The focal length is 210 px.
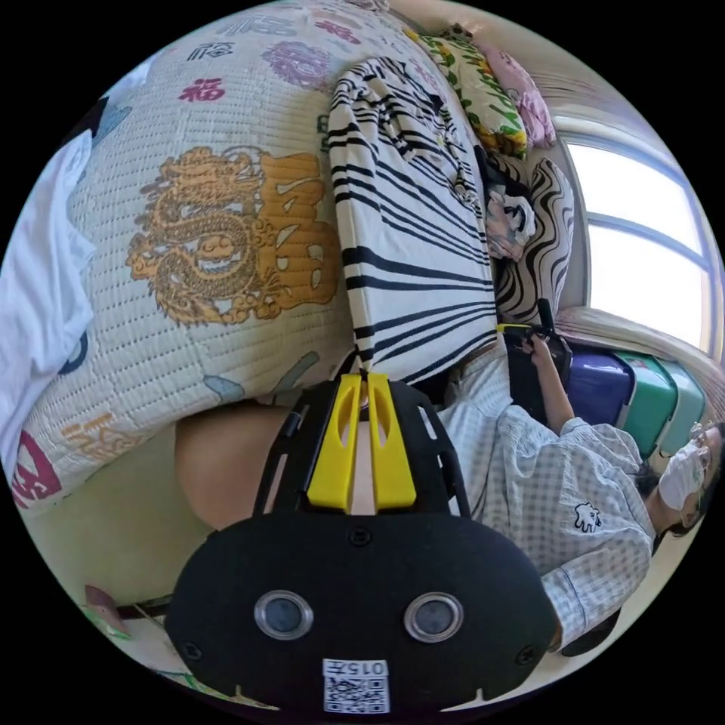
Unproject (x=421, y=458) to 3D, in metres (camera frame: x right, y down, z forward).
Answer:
(0.020, 0.033, 0.073)

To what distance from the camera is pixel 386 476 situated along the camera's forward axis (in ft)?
0.219

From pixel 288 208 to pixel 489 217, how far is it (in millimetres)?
796

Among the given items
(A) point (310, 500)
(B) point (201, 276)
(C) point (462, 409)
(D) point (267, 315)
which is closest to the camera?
(A) point (310, 500)

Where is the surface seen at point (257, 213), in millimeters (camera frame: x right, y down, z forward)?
(-90, -127, 131)

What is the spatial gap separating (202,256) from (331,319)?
0.128m

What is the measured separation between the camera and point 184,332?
0.106m

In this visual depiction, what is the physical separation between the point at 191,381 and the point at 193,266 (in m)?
0.079

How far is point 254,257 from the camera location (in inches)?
5.44

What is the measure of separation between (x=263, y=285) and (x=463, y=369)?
0.536 metres

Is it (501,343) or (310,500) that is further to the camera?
(501,343)

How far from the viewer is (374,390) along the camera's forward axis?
0.361 ft

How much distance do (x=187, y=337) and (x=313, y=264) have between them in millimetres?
124

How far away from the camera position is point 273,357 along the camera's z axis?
167mm

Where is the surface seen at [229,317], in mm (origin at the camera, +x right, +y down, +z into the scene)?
(-99, -37, 130)

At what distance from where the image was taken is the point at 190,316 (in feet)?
0.355

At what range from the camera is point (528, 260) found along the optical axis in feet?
2.066

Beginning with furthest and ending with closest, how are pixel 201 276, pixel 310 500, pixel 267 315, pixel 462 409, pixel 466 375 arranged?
1. pixel 466 375
2. pixel 462 409
3. pixel 267 315
4. pixel 201 276
5. pixel 310 500

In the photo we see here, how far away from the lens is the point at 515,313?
0.689 metres

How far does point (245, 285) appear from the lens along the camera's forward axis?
0.449ft

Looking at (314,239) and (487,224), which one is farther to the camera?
(487,224)

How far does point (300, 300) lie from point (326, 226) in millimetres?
83

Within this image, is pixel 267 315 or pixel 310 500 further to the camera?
pixel 267 315
